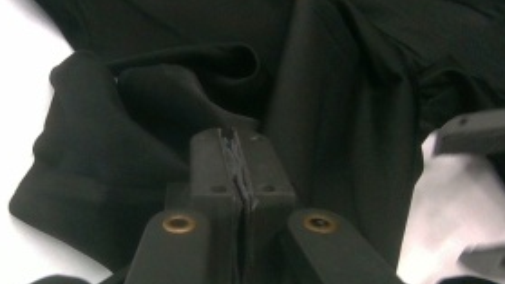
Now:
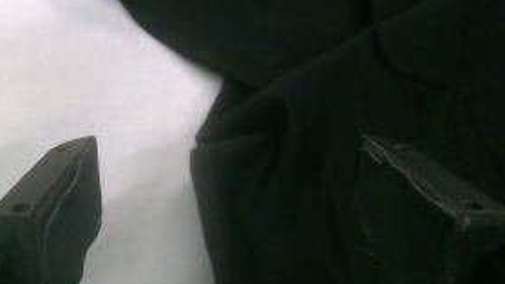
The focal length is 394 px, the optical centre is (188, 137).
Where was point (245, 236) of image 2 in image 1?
hidden
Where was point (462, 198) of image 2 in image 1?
on the gripper
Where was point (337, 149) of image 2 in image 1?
hidden
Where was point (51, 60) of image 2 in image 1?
[8, 88]
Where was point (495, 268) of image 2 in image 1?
on the gripper
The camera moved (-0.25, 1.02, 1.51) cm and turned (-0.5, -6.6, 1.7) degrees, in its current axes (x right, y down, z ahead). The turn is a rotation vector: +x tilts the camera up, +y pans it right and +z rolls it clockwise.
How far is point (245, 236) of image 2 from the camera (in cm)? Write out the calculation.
In image 1: hidden, so can't triangulate
Depth by eye ≈ 11.2 cm
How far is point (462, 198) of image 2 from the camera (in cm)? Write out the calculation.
In image 1: it moves with the camera, so can't triangulate
Depth by eye ≈ 6.7 cm
